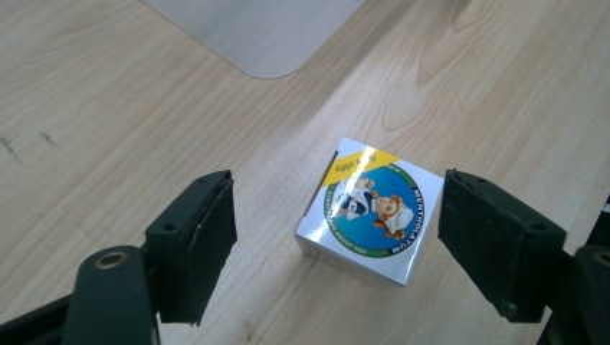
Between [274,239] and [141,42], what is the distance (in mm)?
174

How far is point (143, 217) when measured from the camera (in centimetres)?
18.1

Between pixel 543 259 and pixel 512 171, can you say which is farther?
pixel 512 171

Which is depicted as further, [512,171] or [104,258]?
[512,171]

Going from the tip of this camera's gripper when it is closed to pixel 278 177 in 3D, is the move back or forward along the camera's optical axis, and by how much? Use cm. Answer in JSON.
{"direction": "forward", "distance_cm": 7.5}

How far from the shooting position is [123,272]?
60mm

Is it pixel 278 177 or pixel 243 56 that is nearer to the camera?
pixel 278 177

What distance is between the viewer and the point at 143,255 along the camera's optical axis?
6.7 cm

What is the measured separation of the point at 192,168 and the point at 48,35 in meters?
0.161

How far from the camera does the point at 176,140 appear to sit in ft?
0.647

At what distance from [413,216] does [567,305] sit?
2.37 inches

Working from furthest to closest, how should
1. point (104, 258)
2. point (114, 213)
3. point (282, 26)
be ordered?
1. point (282, 26)
2. point (114, 213)
3. point (104, 258)

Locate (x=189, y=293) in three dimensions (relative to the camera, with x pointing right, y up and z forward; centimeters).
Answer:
(-2.6, -2.8, 7.0)

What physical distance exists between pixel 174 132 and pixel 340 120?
106 millimetres

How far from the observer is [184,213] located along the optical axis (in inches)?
2.89

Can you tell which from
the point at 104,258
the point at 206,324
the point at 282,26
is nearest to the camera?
the point at 104,258

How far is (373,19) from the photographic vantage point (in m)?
0.227

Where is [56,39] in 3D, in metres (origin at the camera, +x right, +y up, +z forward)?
(-0.182, 0.098, 0.227)

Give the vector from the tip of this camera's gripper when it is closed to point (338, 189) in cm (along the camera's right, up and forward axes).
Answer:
(0.4, 0.0, 1.5)

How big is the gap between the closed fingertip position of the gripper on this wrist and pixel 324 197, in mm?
14

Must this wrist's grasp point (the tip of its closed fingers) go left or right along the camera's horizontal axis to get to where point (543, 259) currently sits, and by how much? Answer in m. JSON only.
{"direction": "right", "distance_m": 0.041}

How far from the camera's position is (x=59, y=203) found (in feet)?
0.606

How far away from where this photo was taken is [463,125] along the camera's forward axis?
0.197 m

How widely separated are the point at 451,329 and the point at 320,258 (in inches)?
3.00

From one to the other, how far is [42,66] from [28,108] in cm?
3.4

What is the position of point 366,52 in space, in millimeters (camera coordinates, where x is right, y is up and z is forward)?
(44, 84, 217)

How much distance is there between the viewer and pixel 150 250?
6.7 centimetres
